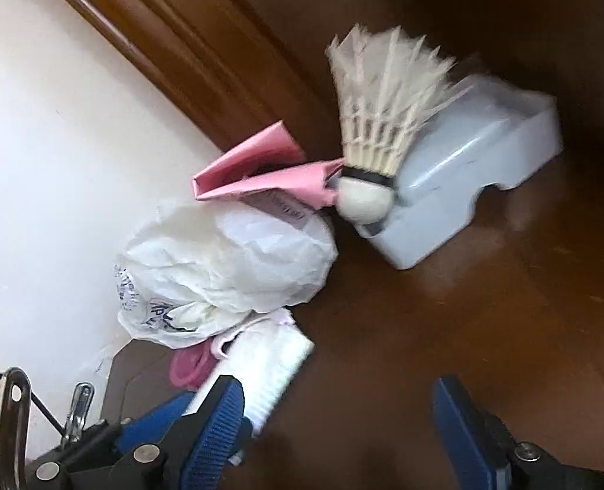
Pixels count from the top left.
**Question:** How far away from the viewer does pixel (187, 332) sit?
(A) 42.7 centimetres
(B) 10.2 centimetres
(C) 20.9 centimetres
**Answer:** C

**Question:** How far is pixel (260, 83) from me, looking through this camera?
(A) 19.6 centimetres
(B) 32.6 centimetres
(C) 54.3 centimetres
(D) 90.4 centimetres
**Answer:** A

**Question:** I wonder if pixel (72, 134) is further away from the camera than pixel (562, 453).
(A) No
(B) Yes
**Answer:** B

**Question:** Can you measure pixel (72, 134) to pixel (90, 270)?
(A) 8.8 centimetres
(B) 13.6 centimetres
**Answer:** B

